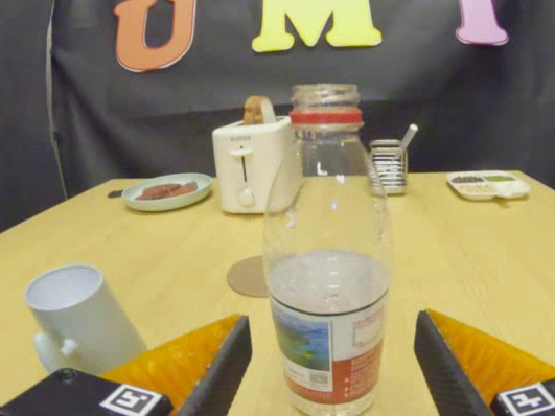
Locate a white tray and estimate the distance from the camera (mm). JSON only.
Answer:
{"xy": [486, 185], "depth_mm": 554}

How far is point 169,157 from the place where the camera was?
0.953 meters

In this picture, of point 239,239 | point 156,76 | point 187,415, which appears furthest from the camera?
point 156,76

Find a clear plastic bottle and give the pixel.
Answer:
(326,260)

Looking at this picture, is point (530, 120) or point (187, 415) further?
point (530, 120)

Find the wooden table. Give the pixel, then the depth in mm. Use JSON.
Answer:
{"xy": [553, 280], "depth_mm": 281}

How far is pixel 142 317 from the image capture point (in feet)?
1.103

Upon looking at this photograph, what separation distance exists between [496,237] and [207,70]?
834mm

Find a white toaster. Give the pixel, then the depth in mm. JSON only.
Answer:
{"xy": [249, 165], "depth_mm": 535}

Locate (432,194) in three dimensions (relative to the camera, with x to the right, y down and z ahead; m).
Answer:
(0.277, -0.025, 0.572)

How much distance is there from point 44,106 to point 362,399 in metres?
1.281

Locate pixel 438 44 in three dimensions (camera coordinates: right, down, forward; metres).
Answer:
(0.391, -0.474, 0.699)

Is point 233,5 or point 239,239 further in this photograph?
point 233,5

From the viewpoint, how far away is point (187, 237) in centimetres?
51.9

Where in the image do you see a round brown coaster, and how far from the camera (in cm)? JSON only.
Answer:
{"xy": [249, 276], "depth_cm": 39.6}

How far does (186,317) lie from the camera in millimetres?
334

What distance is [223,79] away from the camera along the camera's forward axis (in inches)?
33.79

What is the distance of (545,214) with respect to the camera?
1.401 feet

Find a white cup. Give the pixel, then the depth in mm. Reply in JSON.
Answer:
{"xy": [79, 318], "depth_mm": 207}

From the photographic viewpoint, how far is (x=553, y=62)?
0.626 meters

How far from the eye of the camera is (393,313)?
30.0 cm

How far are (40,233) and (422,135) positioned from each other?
3.052 ft

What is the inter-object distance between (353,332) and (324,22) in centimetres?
87.1
